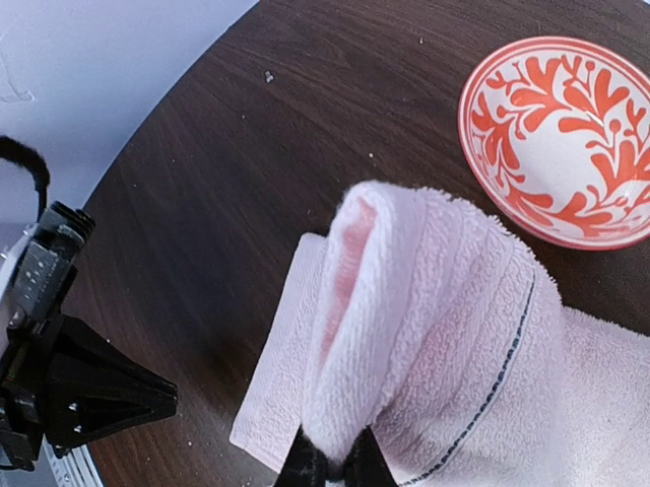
Pixel column 515, row 284 has a depth from the camera of 10.9 cm.
From where the picture was taken, the pink towel at column 427, row 304 is about 8.7 cm away.
The range from the camera to pixel column 122, row 316 is 28.2 cm.
From the lens, the red-and-white patterned bowl at column 559, row 132 is about 16.0 cm away.
The depth at pixel column 133, row 101 is 38.1 cm.
In this photo, of pixel column 468, row 237 and pixel column 119, row 126, the more distant one is pixel column 119, row 126.
The picture puts pixel column 67, row 233 at a depth of 11.5 cm.
Pixel column 562, row 261 has a depth from the camera of 15.9 cm.
